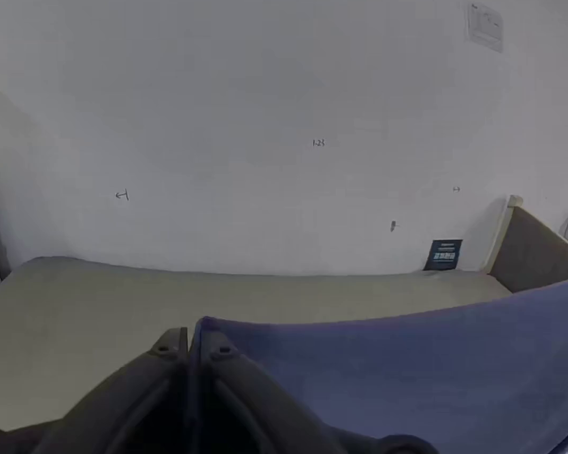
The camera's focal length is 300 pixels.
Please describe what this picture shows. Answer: A dark gripper holds a piece of blue-purple fabric above a beige, bed-like surface set against a pale wall bearing small handwritten marks, with a small dark card standing near the wall.
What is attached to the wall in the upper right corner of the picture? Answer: It is a sheet of paper with faint printing on it.
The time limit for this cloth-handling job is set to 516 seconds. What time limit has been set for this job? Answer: The time limit has been set to 516 seconds.
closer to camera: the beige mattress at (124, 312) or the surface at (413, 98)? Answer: Pretty sure it's the beige mattress at (124, 312).
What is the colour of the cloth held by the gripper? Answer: The cloth is blue with a slight purple tint.
